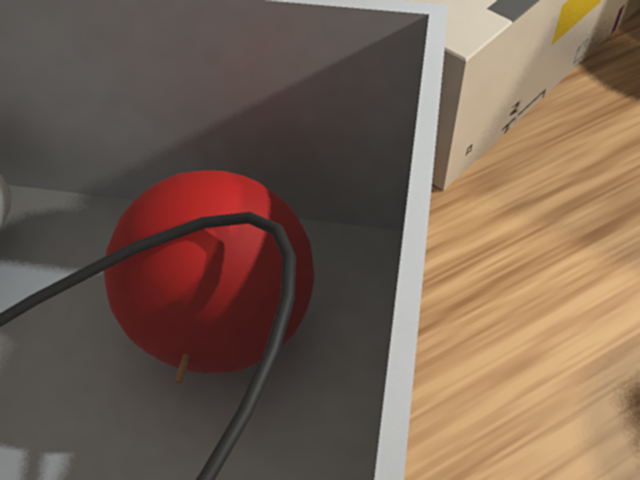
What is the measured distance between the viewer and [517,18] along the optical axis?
0.317 m

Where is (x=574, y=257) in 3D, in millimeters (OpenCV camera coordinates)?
(113, 8, 339)

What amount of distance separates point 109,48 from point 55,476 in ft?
0.525

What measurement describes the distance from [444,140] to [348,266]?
7.1 centimetres

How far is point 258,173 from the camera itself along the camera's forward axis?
33.1 cm

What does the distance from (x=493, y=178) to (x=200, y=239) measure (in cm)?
17.3

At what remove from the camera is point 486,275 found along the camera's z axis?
0.334m

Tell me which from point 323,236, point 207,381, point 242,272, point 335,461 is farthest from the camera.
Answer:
point 323,236

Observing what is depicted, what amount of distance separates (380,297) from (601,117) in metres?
0.163

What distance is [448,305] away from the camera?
0.325 meters

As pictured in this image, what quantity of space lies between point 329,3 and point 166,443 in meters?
0.170

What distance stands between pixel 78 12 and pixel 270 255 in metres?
0.114

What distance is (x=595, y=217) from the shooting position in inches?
13.90

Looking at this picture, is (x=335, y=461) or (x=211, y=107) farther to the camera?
(x=211, y=107)

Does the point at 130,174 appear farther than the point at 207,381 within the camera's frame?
Yes

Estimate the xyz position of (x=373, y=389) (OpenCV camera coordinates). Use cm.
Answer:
(2.1, 5.9, 29.9)

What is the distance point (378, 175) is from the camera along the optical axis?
0.319 meters

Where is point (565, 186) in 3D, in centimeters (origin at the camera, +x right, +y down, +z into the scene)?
(11.7, -2.6, 36.5)

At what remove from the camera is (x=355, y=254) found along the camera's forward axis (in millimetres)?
338

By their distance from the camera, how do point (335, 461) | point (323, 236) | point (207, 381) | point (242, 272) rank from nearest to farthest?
point (242, 272) → point (335, 461) → point (207, 381) → point (323, 236)

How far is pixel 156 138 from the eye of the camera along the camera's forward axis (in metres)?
0.323

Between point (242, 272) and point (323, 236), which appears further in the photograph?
point (323, 236)

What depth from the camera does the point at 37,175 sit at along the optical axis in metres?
0.357
